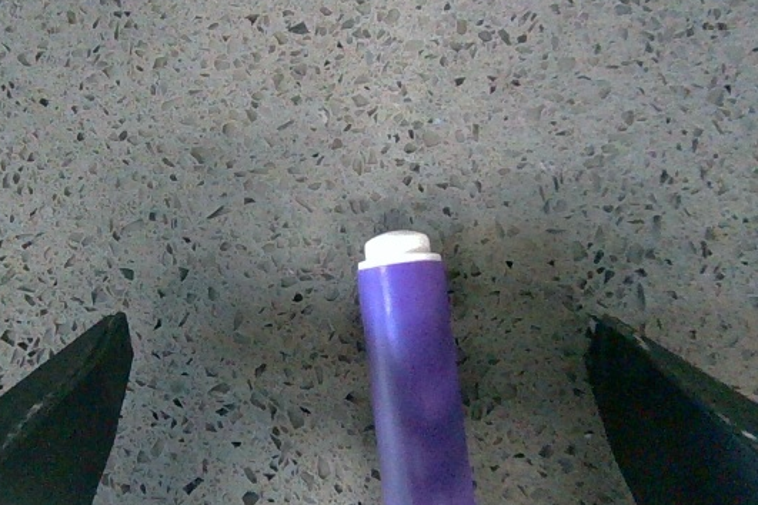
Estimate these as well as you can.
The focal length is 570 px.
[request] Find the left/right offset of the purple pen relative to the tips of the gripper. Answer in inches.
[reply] right by 0.4 inches
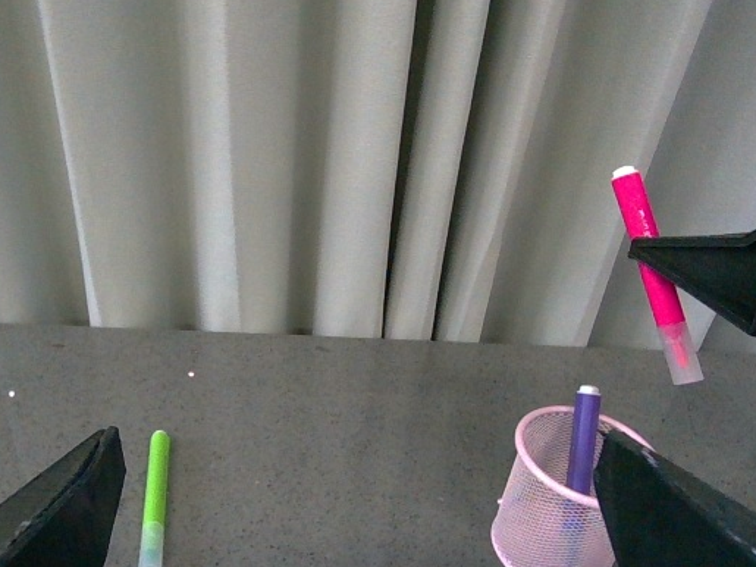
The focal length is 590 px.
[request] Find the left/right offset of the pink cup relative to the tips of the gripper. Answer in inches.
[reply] right by 5.7 inches
